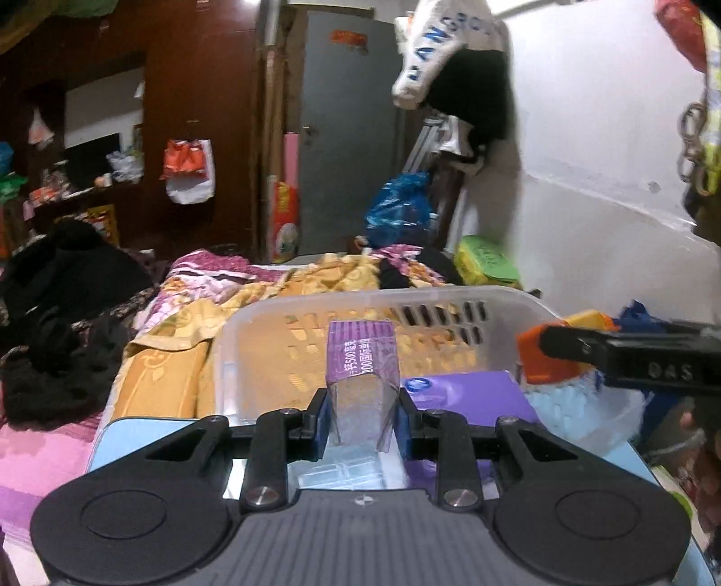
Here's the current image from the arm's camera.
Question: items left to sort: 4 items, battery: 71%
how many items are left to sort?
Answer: 4 items

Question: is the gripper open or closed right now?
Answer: It's closed on a small packet.

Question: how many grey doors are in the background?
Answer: There is one grey door.

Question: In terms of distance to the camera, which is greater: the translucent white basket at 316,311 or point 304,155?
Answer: point 304,155

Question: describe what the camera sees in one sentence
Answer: A black gripper holds a small clear packet with a purple top in front of a translucent white basket on a pale blue table, with a cluttered room of fabrics and bags behind it.

